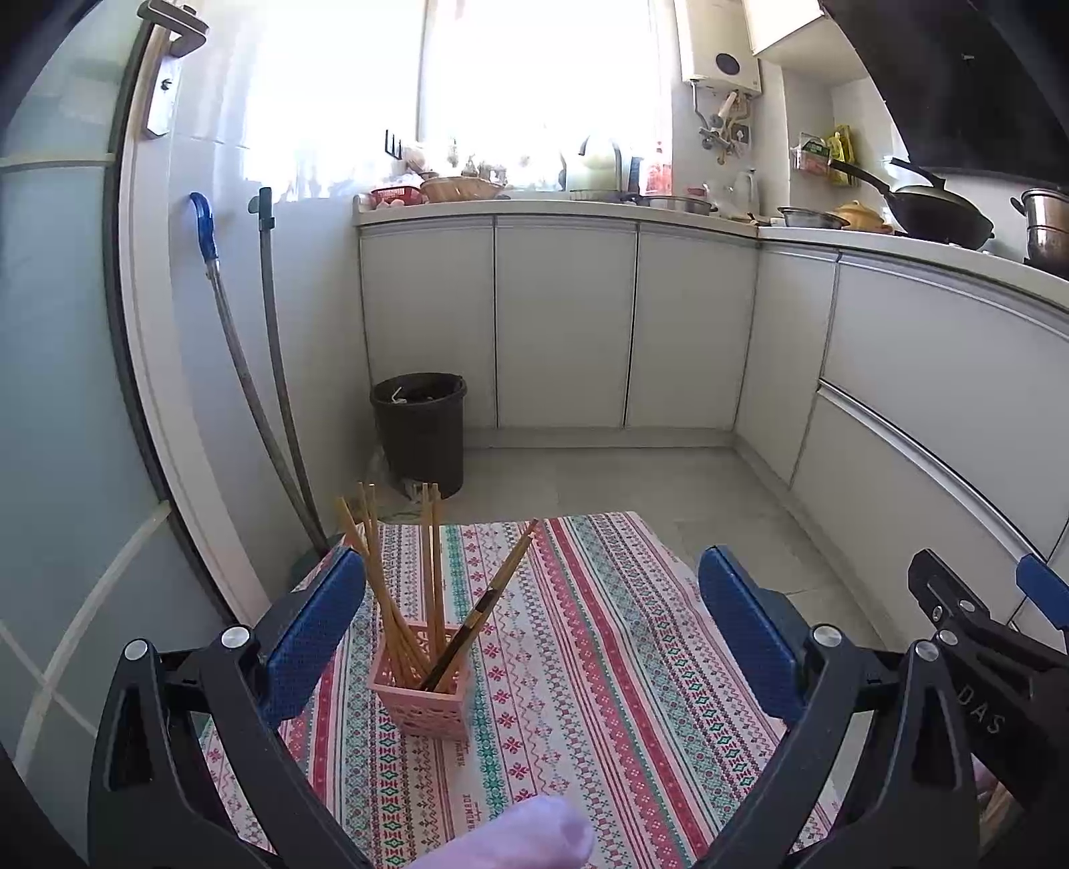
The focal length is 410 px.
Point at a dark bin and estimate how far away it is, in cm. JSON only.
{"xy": [421, 430], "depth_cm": 97.7}
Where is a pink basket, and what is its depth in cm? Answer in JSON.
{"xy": [421, 713], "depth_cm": 27.6}
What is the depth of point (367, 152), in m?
0.971
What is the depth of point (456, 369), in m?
1.202
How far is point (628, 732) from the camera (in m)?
0.305
